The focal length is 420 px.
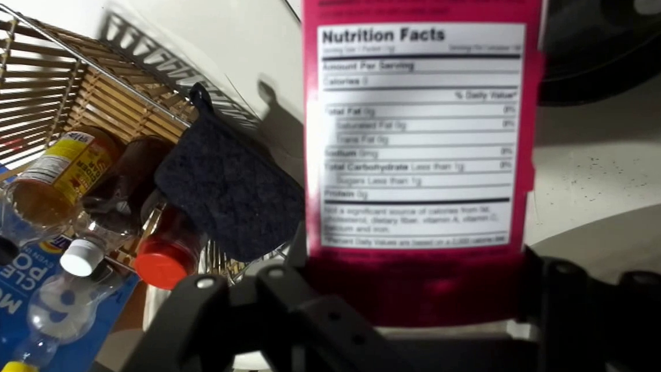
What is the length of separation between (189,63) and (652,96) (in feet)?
1.54

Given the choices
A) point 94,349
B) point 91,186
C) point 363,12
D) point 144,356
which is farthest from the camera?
point 94,349

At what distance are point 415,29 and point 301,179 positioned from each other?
1.421 feet

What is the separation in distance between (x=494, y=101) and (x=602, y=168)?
1.430 feet

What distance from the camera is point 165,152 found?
496 millimetres

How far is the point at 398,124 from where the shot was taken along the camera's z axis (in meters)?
0.12

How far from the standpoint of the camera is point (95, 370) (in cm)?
87.9

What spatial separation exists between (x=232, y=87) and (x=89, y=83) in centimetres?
16.8

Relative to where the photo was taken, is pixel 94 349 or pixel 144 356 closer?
pixel 144 356

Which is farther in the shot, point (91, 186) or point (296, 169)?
point (296, 169)

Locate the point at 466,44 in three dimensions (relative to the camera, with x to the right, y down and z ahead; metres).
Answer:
(0.037, -0.038, 0.115)

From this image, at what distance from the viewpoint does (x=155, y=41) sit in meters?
0.45

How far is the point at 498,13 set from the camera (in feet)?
0.37

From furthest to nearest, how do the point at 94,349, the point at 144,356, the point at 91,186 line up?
the point at 94,349
the point at 91,186
the point at 144,356

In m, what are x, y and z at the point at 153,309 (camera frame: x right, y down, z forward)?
(-0.282, 0.198, 0.669)

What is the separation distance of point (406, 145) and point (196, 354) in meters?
0.08

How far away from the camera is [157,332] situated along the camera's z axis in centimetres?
9.3

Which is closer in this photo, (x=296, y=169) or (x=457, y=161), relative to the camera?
(x=457, y=161)

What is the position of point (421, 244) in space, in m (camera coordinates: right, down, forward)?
(0.027, 0.017, 0.126)

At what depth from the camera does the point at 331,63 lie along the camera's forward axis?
4.61 inches

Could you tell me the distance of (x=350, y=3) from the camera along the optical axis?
4.44 inches

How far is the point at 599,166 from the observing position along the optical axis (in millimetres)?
473

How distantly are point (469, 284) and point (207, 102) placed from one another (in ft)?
1.03
